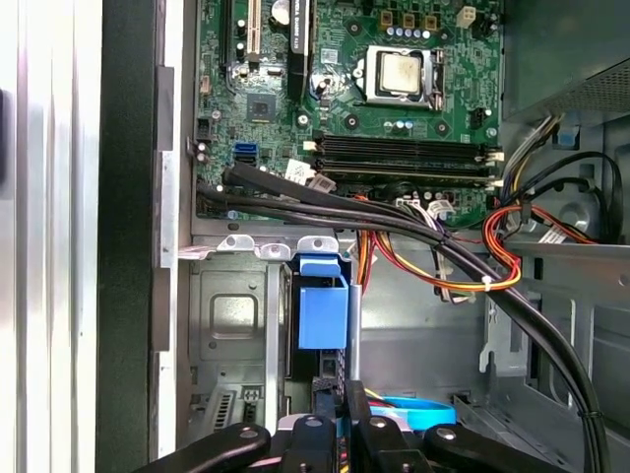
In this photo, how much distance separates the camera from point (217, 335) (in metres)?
0.31

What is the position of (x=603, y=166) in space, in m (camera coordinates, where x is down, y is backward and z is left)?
(-0.067, -0.341, -0.256)

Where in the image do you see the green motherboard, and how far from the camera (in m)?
[345,80], 0.305 m

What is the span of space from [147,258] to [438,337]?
0.27m

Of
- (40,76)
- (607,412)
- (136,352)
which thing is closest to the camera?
(136,352)

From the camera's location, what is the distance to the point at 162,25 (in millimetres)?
144

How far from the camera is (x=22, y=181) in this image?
295mm

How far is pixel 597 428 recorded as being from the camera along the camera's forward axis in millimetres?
202

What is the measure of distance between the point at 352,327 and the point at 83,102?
276 mm

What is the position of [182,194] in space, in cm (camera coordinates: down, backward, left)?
(-3.2, -26.5, 9.0)

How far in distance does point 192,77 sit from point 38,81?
0.400 ft

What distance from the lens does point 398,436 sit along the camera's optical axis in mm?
99

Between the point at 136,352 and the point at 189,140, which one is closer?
the point at 136,352

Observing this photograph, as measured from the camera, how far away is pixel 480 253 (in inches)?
12.82

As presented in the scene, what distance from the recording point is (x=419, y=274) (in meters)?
0.24

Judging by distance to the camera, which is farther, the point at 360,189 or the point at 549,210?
the point at 549,210

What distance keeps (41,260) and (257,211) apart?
0.19 m

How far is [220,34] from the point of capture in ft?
0.96
